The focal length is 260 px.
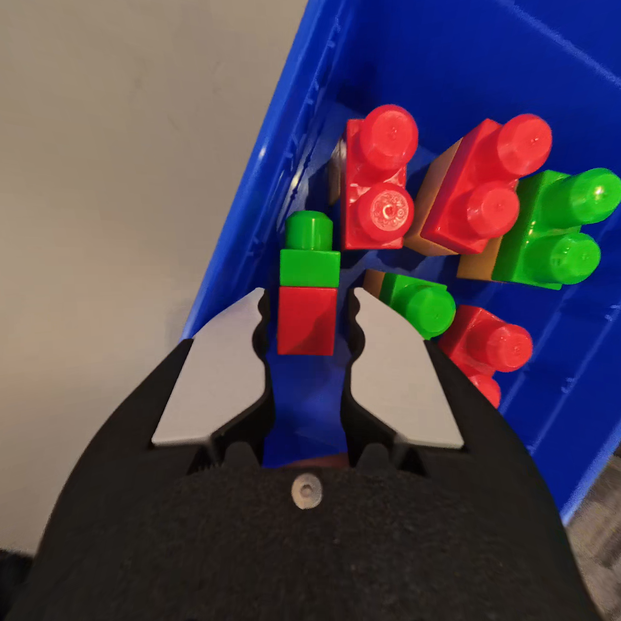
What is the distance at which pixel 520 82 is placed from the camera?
139 mm

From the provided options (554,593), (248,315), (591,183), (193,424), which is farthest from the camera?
(591,183)

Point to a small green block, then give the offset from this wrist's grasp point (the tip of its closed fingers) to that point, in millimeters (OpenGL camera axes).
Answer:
(416, 302), offset (54, -6, 13)

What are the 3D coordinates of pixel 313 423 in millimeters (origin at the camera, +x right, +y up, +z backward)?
(3, -98, -224)

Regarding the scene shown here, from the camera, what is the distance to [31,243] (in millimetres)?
178

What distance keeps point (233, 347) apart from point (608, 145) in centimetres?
23.3

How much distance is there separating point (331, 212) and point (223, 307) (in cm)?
11.4

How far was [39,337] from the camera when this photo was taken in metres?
0.19

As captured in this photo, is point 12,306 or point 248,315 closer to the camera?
point 248,315

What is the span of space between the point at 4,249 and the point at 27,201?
0.123 feet

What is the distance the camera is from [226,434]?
0.06 meters

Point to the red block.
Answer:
(305, 319)

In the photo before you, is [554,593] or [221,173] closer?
[554,593]

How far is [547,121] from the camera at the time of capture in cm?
15.1

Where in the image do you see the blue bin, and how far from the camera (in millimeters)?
(470,68), 142 millimeters

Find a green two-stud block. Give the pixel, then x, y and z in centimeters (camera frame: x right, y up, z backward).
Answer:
[551,232], at (13.8, 4.5, -15.0)

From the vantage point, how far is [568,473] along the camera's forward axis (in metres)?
0.14

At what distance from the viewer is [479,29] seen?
0.410ft

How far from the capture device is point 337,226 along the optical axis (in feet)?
0.59

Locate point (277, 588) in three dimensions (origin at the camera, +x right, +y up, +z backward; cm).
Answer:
(-0.5, -4.1, -3.8)

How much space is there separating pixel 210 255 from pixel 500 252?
197mm
